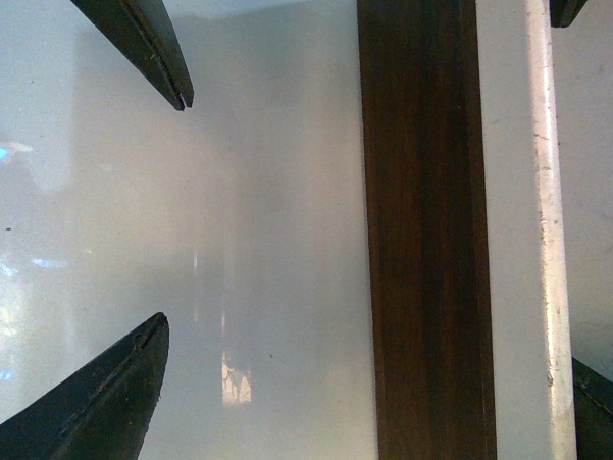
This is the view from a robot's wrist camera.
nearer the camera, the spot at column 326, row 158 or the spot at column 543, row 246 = the spot at column 543, row 246
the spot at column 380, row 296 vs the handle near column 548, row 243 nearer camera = the handle near column 548, row 243
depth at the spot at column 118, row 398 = 0.076 m
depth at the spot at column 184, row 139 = 0.221 m
